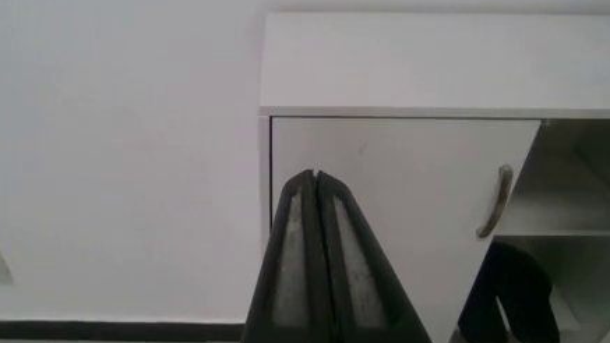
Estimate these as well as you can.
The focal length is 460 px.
Is the surface at [36, 308] further away from the camera than the surface at [448, 186]?

Yes

Along the viewing direction, how far away is the surface at [225, 264] (inches)?

Around 33.8in

distance camera the surface at [189, 106]
I need it in inches.

Around 26.2in

Work out how far the surface at [189, 342] is from the camera's viewpoint. I need it in inches.

Around 38.8in

distance from the surface at [189, 106] to the surface at [448, 186] (inches)?

Around 15.5in

Could you check if the surface at [21, 269] is closer to the camera than 80in?

Yes

Less than 40in between the lens and the surface at [247, 202]?

Yes

